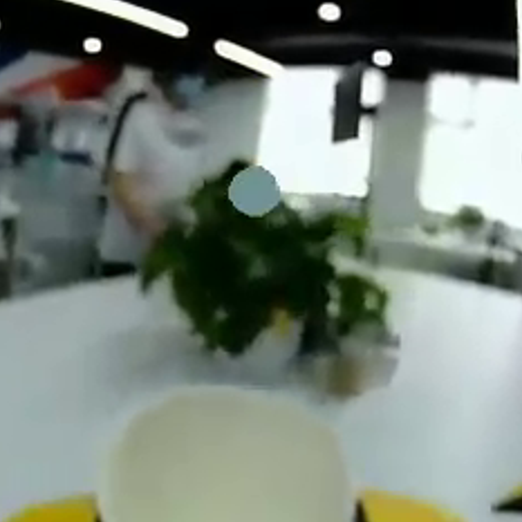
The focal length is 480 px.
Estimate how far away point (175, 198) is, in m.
1.539
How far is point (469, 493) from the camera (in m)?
0.480
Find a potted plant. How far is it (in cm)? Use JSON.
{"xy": [249, 278], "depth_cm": 62.9}
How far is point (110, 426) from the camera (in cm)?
59.4
